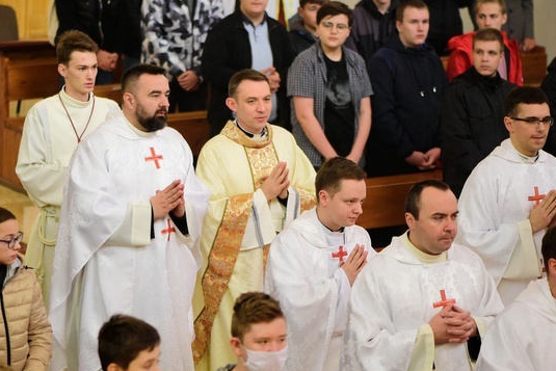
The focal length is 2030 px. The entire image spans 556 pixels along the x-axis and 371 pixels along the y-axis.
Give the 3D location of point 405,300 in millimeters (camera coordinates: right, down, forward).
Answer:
(543, 490, 8641)

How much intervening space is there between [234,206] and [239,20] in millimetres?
2692

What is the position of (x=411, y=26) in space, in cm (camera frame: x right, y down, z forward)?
(85, -102, 1300)

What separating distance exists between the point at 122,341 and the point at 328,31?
5.93 meters

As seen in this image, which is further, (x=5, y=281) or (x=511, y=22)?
(x=511, y=22)

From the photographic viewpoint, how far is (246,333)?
6.89 metres

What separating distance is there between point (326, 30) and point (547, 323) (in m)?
4.37

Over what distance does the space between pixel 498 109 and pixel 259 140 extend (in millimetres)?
2179

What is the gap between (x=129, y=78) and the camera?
9.76 m

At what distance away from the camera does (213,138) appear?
10.9m

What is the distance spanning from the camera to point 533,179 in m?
10.8

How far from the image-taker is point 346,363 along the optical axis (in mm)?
8787

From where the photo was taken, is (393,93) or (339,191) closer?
(339,191)

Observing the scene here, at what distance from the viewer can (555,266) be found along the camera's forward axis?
322 inches

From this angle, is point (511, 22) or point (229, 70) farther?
point (511, 22)

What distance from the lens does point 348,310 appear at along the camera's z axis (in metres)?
8.82

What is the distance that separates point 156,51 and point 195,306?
155 inches

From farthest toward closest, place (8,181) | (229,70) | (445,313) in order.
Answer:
(8,181)
(229,70)
(445,313)

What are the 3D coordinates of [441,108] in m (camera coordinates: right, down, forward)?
(1.02, -0.48, 12.73)

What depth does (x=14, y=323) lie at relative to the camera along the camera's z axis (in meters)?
8.58

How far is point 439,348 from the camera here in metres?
8.69

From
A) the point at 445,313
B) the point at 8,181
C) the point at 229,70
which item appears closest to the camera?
the point at 445,313

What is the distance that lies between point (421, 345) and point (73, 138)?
315 centimetres
